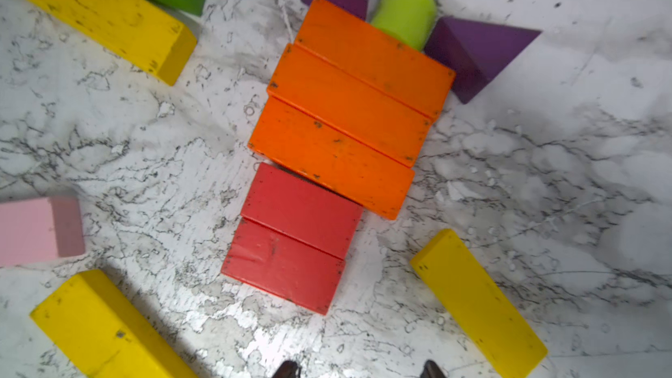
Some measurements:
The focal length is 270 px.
Am I right that the carrot is wider than 6 centimeters? Yes or no? No
For my lab report, what is the width of the yellow bar? That'd be about 3.1 centimeters.
Calculate the distance from the marble table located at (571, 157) to the carrot located at (339, 148). My estimate is 15.2 centimeters.
ok so the carrot and the marble table, which one is further away from the camera in this shot The marble table is the more distant one.
Quick question, how long is the carrot? My estimate is 8.8 centimeters.
What is the true length of the yellow bar, not its size in pixels? Probably 9.2 centimeters.
